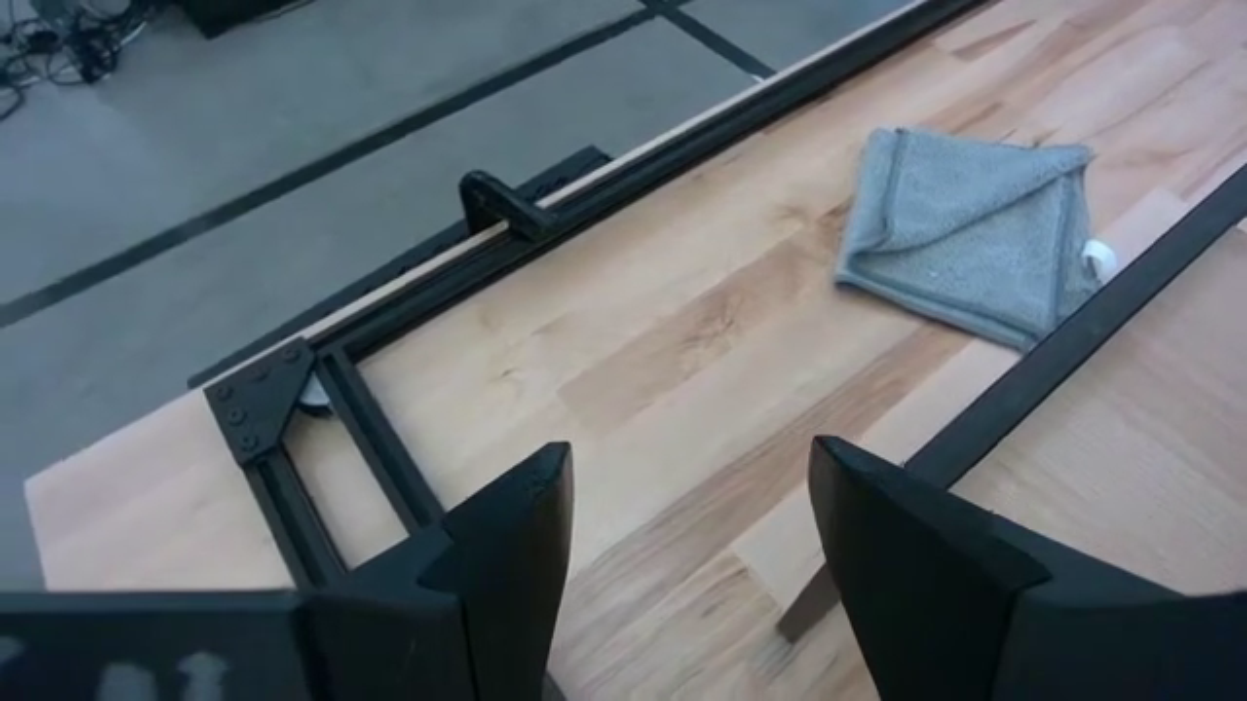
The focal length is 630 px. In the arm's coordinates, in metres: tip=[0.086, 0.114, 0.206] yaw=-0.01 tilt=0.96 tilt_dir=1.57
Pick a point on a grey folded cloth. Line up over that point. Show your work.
Grey folded cloth: at (977, 230)
Spot straight below the gripper: (657, 673)
Gap right in the picture ≈ 0.219 m
Gap up in the picture ≈ 0.263 m
Picture right, in the arm's axes = (cos(yaw), sin(yaw)) = (cos(-0.01), sin(-0.01)) = (1.000, -0.010)
Picture up, in the arm's axes = (-sin(yaw), cos(yaw)) = (0.010, 1.000)
Move = gap right × picture right + gap up × picture up = 0.219 × (1.000, -0.010) + 0.263 × (0.010, 1.000) = (0.222, 0.261) m
Target = tip + move = (0.086, 0.114) + (0.222, 0.261) = (0.308, 0.375) m
Length of the move = √(0.222² + 0.261²) = 0.343 m
Already lined up (within 0.02 m)? 0.343 ≥ 0.02, so no
